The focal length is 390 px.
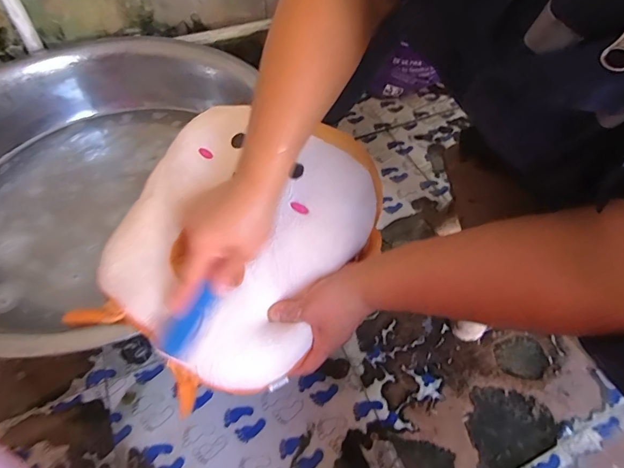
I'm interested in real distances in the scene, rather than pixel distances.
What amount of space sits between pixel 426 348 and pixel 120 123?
0.673 metres

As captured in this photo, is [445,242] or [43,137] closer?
[445,242]

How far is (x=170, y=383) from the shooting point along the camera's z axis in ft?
1.708

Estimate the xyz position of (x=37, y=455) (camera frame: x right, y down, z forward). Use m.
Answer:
(-0.323, 0.262, 0.471)

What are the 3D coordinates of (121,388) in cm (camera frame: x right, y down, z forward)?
(-24.7, 20.2, 51.7)

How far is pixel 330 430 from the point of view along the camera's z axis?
48.3 centimetres

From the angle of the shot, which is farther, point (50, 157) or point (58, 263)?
point (50, 157)

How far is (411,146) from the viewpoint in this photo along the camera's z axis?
2.628 feet

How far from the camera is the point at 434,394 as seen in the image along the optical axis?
0.509 meters

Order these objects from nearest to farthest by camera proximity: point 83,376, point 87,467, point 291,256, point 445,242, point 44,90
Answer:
1. point 445,242
2. point 291,256
3. point 87,467
4. point 83,376
5. point 44,90

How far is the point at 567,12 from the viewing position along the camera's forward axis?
6.45 inches

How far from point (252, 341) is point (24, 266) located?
0.379 metres

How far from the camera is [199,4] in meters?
0.786

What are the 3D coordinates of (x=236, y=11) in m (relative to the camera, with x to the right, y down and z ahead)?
(-0.159, -0.472, 0.821)

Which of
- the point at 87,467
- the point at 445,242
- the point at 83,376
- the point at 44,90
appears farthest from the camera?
the point at 44,90

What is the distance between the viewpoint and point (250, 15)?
0.836m

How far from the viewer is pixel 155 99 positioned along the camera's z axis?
28.65 inches

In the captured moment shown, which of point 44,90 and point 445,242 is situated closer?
point 445,242

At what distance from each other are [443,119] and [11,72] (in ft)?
2.684

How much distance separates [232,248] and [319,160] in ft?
0.430

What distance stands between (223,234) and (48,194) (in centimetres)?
46.3

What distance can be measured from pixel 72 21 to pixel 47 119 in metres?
0.196

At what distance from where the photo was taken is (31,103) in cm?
67.8
